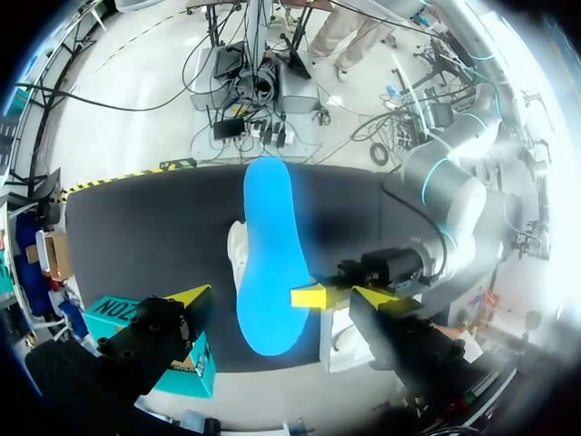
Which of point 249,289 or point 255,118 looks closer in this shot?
point 249,289

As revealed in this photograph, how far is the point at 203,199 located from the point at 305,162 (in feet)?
2.935

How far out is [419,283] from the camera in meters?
0.203

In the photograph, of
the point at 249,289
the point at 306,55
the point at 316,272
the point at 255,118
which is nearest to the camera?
the point at 249,289

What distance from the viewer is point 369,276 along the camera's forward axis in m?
0.203

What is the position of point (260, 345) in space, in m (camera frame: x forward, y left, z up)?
(0.212, 0.031, -0.164)

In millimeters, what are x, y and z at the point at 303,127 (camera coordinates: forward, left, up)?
(1194, -130, 628)

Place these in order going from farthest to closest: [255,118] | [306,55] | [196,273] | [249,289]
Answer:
[255,118] > [306,55] > [196,273] > [249,289]

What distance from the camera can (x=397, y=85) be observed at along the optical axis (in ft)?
4.649

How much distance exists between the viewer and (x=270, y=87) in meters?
0.987

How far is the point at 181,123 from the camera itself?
1086 mm

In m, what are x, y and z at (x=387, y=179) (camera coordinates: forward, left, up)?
(0.584, -0.354, 0.140)

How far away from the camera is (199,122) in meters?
1.056

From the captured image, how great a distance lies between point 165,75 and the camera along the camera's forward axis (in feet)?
3.375

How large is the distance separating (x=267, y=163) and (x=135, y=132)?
1.501m

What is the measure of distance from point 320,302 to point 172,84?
1724 mm

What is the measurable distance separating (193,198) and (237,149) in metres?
0.739

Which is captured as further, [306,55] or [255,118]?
[255,118]

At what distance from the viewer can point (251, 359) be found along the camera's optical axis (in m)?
0.533

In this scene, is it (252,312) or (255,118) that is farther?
(255,118)

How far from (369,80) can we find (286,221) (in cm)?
195.1

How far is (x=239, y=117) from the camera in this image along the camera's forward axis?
3.531 ft

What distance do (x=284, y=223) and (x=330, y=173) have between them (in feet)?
1.251
